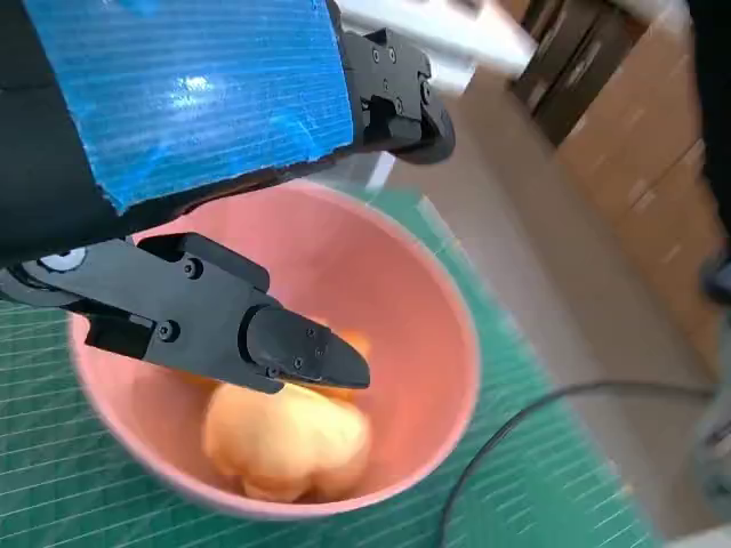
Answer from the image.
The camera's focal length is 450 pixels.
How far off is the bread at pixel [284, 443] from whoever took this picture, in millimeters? 201 millimeters
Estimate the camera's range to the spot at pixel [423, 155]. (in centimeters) 14.5 centimeters
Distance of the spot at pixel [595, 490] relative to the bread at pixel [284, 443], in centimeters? 24.8 centimeters
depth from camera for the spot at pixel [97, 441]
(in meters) 0.232 meters
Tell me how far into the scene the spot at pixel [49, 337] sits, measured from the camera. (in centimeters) 26.0 centimeters
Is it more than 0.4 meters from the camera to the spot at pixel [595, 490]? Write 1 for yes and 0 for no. 0
